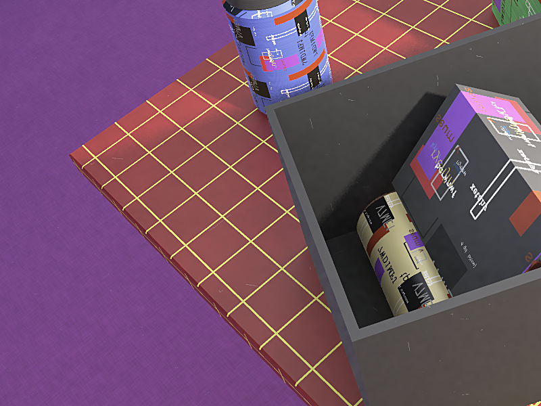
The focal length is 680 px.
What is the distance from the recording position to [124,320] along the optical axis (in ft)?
5.740

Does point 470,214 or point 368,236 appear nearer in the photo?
point 470,214

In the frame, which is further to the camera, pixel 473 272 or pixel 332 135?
pixel 332 135

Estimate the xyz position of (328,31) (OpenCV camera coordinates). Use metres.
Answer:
(0.069, -0.204, 0.806)

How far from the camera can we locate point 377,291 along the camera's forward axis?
1.853 ft

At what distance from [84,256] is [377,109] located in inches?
61.06

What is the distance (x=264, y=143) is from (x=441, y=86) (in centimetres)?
24.4

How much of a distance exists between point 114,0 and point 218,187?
2.307 m

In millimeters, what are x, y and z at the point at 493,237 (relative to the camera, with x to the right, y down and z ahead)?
(142, 22, 434)

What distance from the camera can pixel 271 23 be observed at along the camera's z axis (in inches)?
24.68

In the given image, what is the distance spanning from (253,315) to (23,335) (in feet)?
4.565

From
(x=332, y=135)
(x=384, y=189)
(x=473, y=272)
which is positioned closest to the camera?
(x=473, y=272)

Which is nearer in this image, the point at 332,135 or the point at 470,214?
the point at 470,214

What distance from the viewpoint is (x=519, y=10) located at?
0.663m

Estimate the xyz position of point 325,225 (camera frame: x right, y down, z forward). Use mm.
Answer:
(48, 20, 594)

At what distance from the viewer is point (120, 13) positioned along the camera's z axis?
2.691m

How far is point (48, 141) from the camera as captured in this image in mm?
2283

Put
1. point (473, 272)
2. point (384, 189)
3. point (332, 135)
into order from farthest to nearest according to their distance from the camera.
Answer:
point (384, 189) > point (332, 135) > point (473, 272)

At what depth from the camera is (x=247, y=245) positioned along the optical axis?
629 mm

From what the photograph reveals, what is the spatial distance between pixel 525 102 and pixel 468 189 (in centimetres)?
13.0

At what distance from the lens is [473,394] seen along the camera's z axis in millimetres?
446

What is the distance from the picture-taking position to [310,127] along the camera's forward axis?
1.660 ft

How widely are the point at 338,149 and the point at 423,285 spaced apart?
12.4 cm
